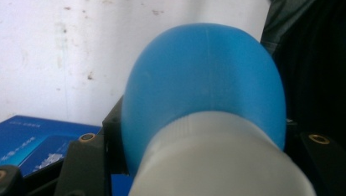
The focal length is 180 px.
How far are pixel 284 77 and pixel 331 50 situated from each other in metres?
0.087

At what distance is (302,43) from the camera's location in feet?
1.098

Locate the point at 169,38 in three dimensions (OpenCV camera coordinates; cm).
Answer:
(-0.2, -2.9, 8.9)

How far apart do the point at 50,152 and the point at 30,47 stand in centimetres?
16.5

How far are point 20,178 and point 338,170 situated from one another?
119 millimetres

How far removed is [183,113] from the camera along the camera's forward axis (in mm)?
77

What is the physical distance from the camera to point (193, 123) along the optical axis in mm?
68

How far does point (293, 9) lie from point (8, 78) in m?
0.515

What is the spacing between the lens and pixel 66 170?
6.7cm

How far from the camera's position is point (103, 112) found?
31.2 centimetres

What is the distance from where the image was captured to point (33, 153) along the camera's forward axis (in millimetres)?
230

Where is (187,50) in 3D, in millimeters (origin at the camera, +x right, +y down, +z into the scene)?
(7, -22, 83)

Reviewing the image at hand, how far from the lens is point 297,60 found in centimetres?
34.5

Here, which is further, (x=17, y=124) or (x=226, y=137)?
(x=17, y=124)

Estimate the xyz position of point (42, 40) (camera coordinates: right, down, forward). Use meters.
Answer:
(-0.198, -0.087, 0.273)

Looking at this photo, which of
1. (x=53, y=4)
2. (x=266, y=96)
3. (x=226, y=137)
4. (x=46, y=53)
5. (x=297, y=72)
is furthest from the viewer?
(x=297, y=72)

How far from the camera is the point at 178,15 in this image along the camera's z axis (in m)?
0.264

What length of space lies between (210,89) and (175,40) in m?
0.030

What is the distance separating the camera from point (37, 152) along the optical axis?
0.233 metres

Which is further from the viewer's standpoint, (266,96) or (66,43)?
(66,43)

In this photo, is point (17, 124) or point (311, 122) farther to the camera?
point (311, 122)

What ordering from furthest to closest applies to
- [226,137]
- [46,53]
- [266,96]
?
[46,53]
[266,96]
[226,137]

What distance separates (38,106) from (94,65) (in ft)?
0.410
